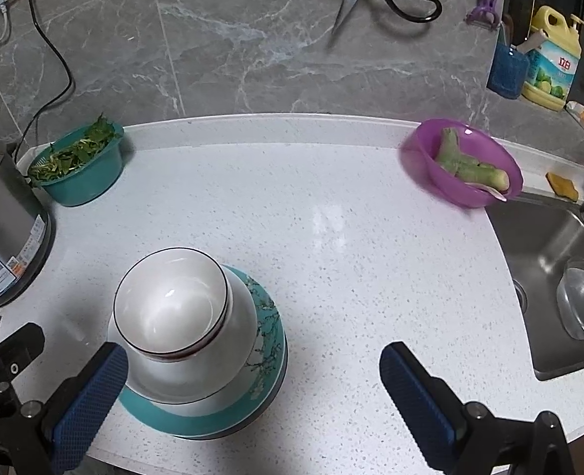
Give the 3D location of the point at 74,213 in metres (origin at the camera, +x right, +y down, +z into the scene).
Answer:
(-0.405, -0.051, 0.471)

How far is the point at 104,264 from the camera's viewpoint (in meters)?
0.401

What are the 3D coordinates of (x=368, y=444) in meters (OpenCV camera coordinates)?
(0.088, 0.213, 0.262)

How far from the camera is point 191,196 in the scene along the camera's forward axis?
0.489 m

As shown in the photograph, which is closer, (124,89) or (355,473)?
(355,473)

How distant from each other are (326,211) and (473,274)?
0.247 m

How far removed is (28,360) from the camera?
99 millimetres

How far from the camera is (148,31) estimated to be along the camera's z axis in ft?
1.296

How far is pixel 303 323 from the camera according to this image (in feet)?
1.157

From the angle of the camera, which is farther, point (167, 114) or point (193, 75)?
point (167, 114)

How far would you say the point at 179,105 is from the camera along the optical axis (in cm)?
52.0

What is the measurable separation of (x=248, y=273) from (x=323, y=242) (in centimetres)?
11.4

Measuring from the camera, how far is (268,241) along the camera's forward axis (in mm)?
430

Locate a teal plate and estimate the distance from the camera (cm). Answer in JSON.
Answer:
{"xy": [202, 423], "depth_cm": 25.0}

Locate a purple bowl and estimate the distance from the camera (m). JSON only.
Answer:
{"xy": [464, 167], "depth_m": 0.478}

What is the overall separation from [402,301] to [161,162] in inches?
19.50

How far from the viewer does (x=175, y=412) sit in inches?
10.09

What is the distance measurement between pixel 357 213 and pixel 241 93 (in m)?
0.295

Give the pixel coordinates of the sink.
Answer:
(576, 289)
